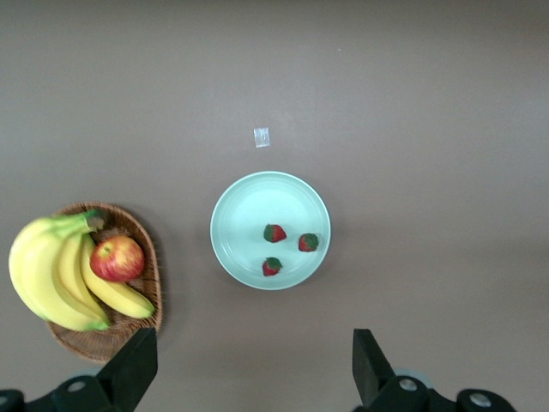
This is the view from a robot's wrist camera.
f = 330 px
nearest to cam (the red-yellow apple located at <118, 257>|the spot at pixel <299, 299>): The red-yellow apple located at <118, 257>
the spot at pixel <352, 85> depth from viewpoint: 54.1 cm
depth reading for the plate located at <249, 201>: 56.0 cm
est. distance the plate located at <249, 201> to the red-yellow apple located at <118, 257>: 22.2 cm
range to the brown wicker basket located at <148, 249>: 54.8 cm
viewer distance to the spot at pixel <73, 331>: 57.9 cm
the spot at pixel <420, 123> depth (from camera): 54.8 cm
